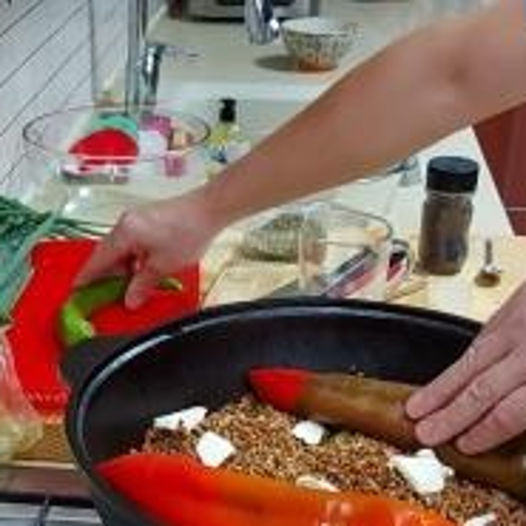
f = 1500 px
**Question:** From the camera's point of view, is the wooden cutting board located at (408,291) or the glass bowl located at (109,172) farther away?
[a] the glass bowl [b] the wooden cutting board
**Answer:** [a] the glass bowl

**Question:** How much farther than point (174,231) is the spice jar located at (444,214) from the camera?
[a] 28.9 centimetres [b] 18.5 centimetres
**Answer:** [a] 28.9 centimetres

**Question:** Please verify whether the lens is less than 70 centimetres from point (348,123).
[a] Yes [b] No
**Answer:** [b] No

**Question:** How far is point (419,453) from where the picture was taken?
[a] 21.3 centimetres [b] 200.5 centimetres [c] 95.0 centimetres [d] 45.0 centimetres
**Answer:** [c] 95.0 centimetres

